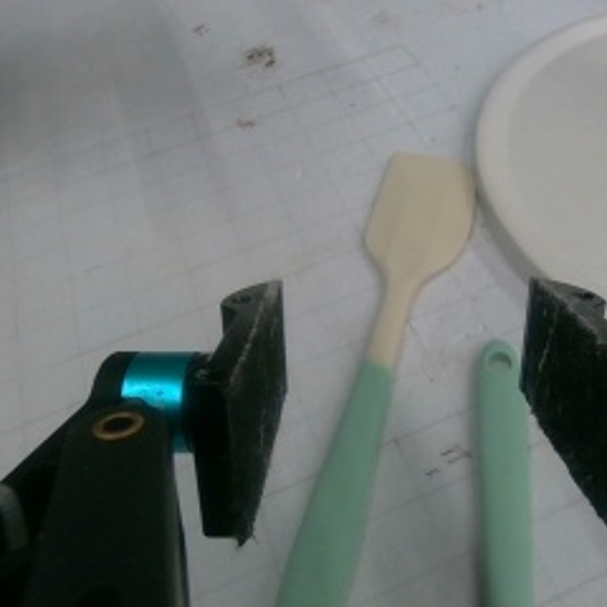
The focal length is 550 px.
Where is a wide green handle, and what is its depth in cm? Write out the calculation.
Location: (319, 565)
Endpoints: (317, 481), (368, 495)
Apparent size = sqrt((368 - 317)^2 + (495 - 481)^2) = 53 px
True size ≈ 1.6 cm
Depth = focal length * true size / apparent size = 550 * 1.6 / 53 = 16.6 cm
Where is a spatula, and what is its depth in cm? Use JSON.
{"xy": [421, 213], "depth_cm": 22.7}
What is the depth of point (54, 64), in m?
0.320
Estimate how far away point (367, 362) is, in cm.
19.1
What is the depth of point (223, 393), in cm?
7.2
